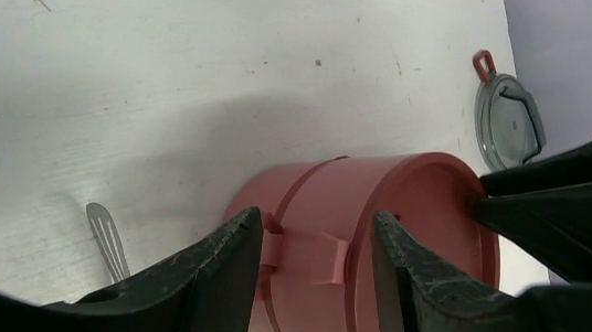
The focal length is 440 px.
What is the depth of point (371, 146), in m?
0.421
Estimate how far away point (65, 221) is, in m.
0.245
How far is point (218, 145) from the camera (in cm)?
31.1
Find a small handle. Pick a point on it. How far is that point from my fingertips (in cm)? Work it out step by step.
Where the fingertips would meet: at (315, 219), depth ≈ 14.9 cm
Small handle: at (487, 73), depth ≈ 57.6 cm
Forward = object depth − fingertip depth = 57.6 − 14.9 = 42.7 cm
Right of the fingertips ≈ 21.4 cm
Down from the fingertips ≈ -14.7 cm
Straight-line distance = √(forward² + right² + down²) = √(42.7² + 21.4² + (-14.7)²) = 50.0 cm
